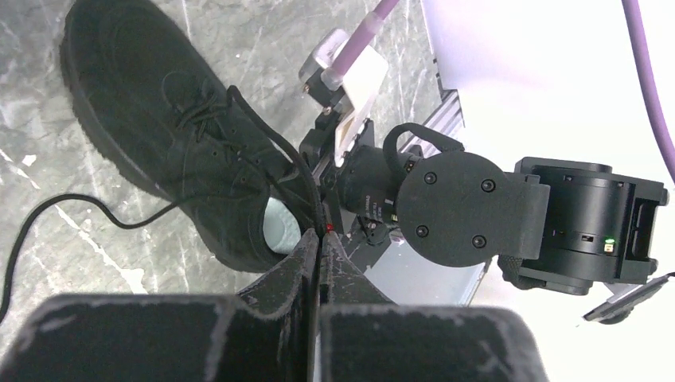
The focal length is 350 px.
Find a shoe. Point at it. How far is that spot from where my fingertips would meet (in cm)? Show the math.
Where the fingertips would meet: pixel (322, 233), depth ≈ 14.9 cm
Shoe: pixel (165, 123), depth ≈ 25.3 cm
Ahead = object depth - fingertip depth = 25.3 - 14.9 = 10.4 cm
Right of the fingertips ≈ -12.1 cm
Down from the fingertips ≈ -6.9 cm
Total distance = sqrt(ahead^2 + right^2 + down^2) = sqrt(10.4^2 + (-12.1)^2 + (-6.9)^2) = 17.4 cm
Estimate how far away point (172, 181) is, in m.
0.27
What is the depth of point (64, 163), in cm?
26.4
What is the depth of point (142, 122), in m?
0.25
